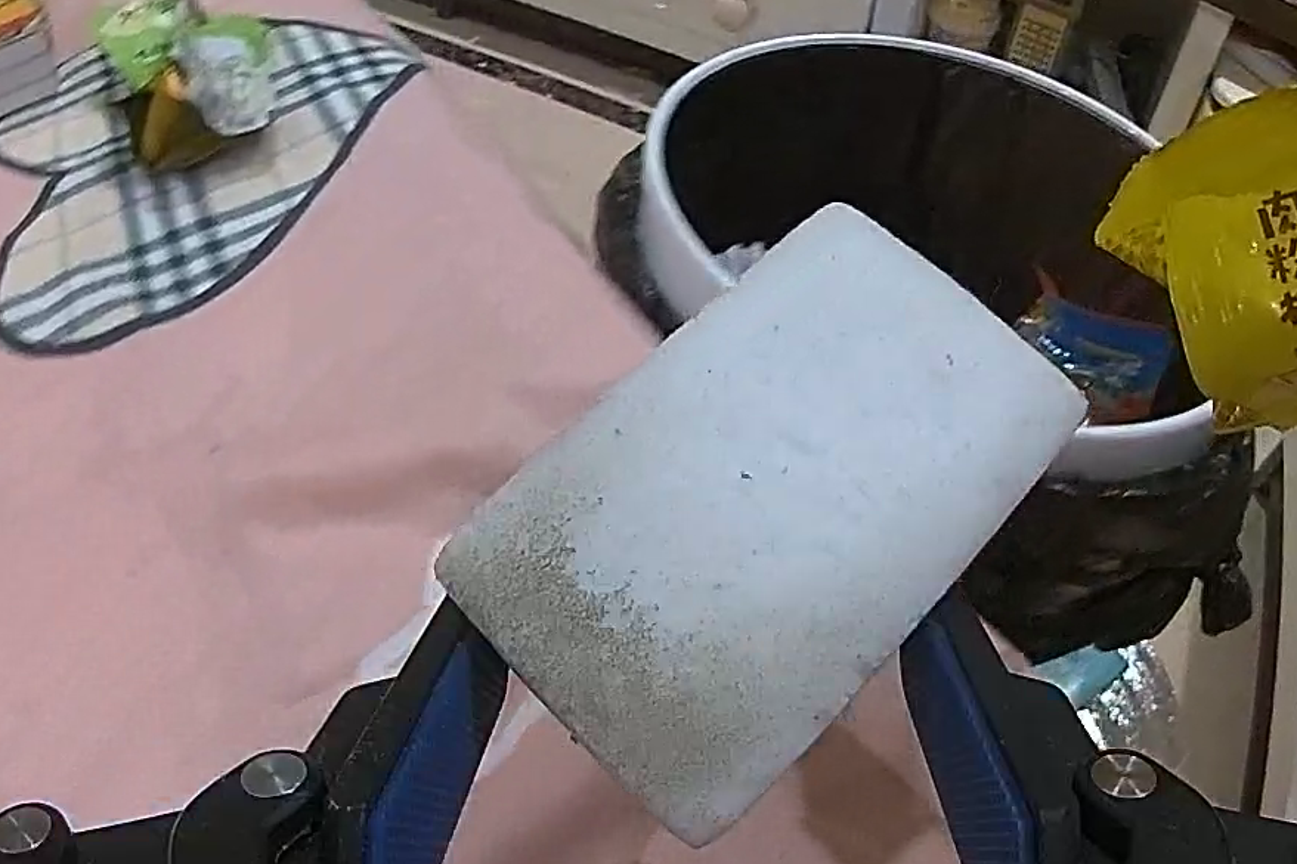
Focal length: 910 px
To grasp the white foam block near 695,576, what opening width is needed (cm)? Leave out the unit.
4.6
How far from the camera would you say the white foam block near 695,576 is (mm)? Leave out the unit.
101
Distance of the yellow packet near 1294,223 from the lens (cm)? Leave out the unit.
11.0
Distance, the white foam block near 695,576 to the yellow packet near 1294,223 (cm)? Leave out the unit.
9.8
